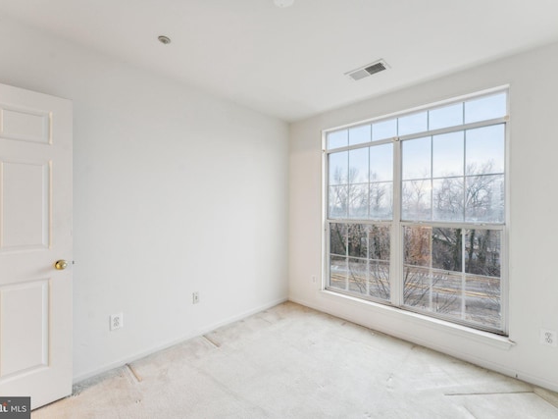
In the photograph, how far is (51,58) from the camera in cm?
192

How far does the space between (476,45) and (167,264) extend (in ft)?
10.4

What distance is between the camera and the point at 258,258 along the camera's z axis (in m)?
3.46

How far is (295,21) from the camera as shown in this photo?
1.79m

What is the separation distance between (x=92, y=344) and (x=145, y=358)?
1.50 ft

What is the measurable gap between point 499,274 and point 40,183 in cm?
358

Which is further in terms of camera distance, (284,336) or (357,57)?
(284,336)

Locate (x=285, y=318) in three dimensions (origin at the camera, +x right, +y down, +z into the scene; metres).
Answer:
(0.08, 1.31, 3.24)

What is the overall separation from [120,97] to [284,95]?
5.27 ft

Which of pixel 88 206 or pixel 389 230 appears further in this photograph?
pixel 389 230

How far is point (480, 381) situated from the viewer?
209 centimetres

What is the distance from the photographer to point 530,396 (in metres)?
1.93

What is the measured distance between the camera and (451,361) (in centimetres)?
236

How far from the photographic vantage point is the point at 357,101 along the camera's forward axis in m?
3.12

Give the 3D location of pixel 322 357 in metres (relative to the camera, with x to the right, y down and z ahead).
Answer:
(0.38, 1.33, 2.41)

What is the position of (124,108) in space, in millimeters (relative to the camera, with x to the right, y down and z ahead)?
(-1322, -861, 2276)

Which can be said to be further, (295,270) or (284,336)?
(295,270)

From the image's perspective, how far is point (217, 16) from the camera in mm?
1746

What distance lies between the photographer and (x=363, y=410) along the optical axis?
178 centimetres

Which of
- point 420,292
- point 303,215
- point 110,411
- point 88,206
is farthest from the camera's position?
point 303,215

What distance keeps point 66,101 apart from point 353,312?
10.9 ft

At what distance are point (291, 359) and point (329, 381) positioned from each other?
15.6 inches

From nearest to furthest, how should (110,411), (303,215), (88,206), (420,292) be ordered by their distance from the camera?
(110,411)
(88,206)
(420,292)
(303,215)
